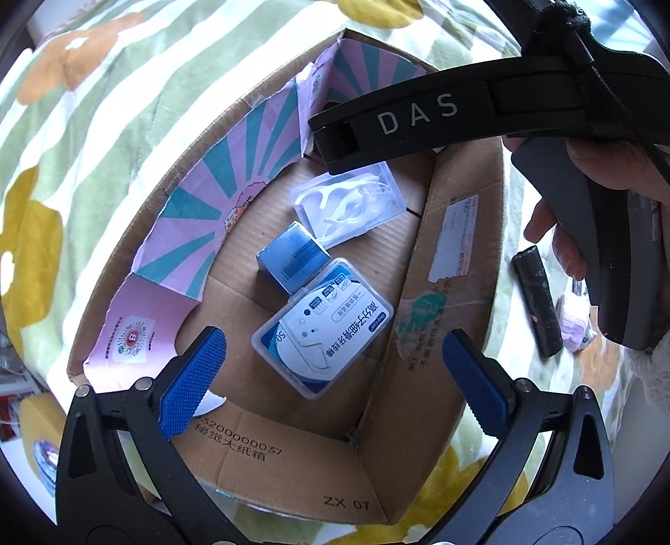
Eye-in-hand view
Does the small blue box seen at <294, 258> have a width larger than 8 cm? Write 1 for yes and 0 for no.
0
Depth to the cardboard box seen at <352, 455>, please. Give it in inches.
5.9 in
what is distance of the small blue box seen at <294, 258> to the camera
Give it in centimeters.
17.5 cm
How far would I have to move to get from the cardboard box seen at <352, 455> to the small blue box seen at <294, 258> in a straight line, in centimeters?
15.1 cm
